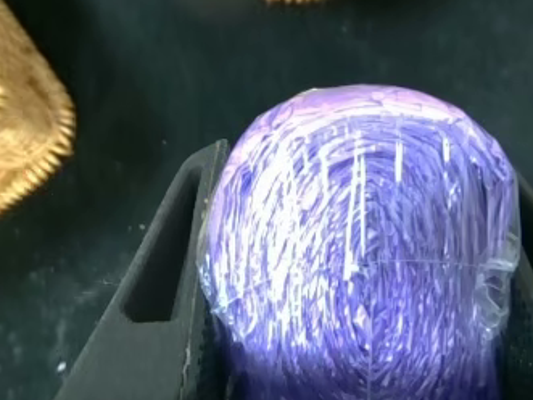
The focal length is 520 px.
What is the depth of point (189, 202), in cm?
9.6
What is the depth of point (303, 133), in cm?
7.9
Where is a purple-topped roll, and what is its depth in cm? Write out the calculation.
Location: (361, 242)
Opposite edges: (200, 270), (512, 270)
Apparent span = 512 - 200 = 312 px
Actual span ≈ 4.7 cm
Distance from the camera = focal length × actual span / apparent span = 520 × 4.7 / 312 = 7.8 cm
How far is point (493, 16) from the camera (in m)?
0.212
